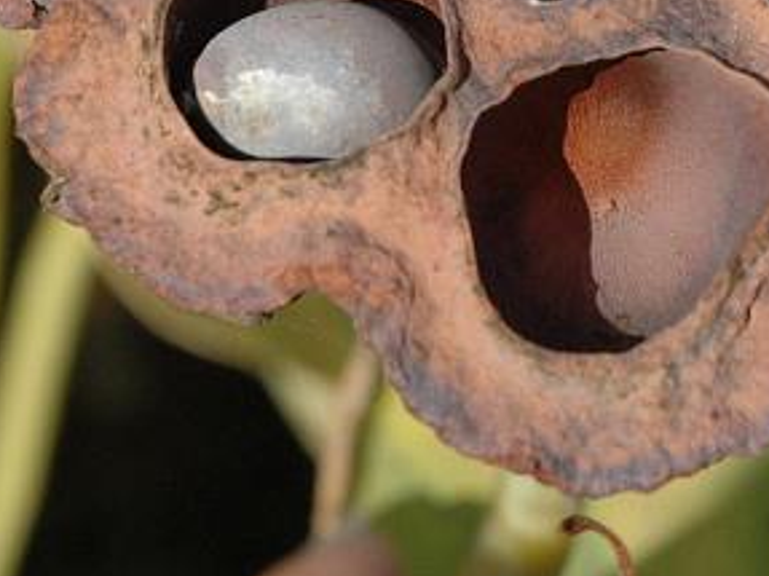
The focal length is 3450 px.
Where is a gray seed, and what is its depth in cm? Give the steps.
Pixel: (312, 79)
Edges: (194, 92), (435, 68)
Size in the image = sqrt((435 - 194)^2 + (92 - 68)^2) = 242 px
Real size ≈ 1.5 cm
Distance from the camera = focal length * real size / size in the image = 3450 * 1.5 / 242 = 21.4 cm
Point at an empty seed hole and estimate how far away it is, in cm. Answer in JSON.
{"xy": [620, 194], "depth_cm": 21.6}
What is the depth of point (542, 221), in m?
0.217
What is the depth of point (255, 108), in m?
0.207
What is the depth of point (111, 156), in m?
0.207
